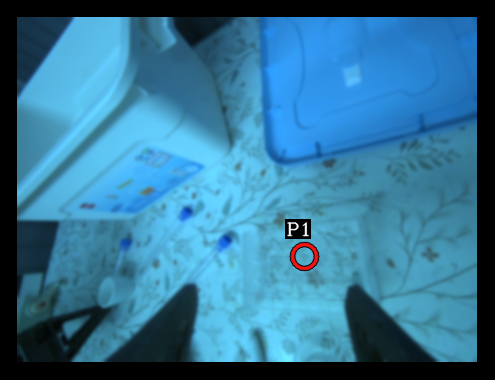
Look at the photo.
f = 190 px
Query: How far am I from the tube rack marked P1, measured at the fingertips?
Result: I estimate 139mm.
